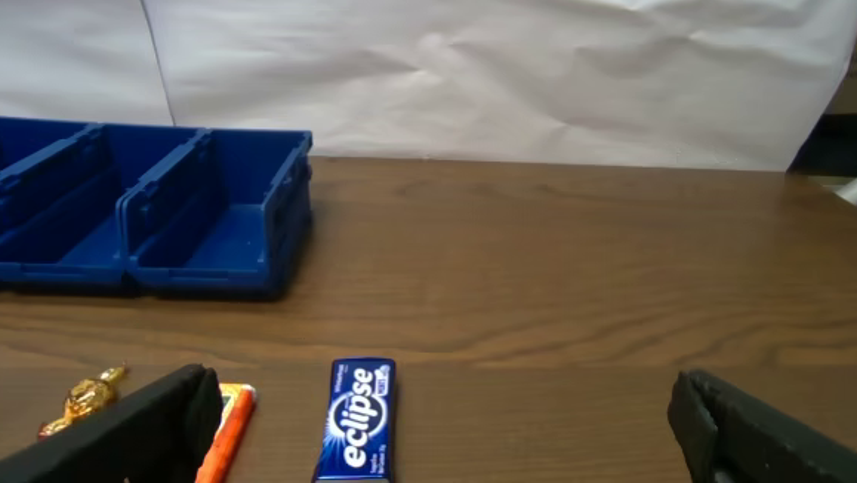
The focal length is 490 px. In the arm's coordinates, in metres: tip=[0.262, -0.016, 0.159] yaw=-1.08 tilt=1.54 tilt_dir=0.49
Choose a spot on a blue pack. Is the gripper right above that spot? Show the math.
Blue pack: at (357, 422)
Spot straight below the gripper: below the image
Gap right in the image ≈ -0.044 m
Gap up in the image ≈ 0.096 m
Image right, in the arm's axes = (cos(yaw), sin(yaw)) = (cos(-1.08), sin(-1.08)) = (0.471, -0.882)
Image up, in the arm's axes = (-sin(yaw), cos(yaw)) = (0.882, 0.471)
Move = gap right × image right + gap up × image up = -0.044 × (0.471, -0.882) + 0.096 × (0.882, 0.471) = (0.064, 0.084) m
Goal = tip + move = (0.262, -0.016) + (0.064, 0.084) = (0.326, 0.068) m
Distance to move = √(0.064² + 0.084²) = 0.106 m
Lined up (within 0.02 m)? 0.106 ≥ 0.02, so no
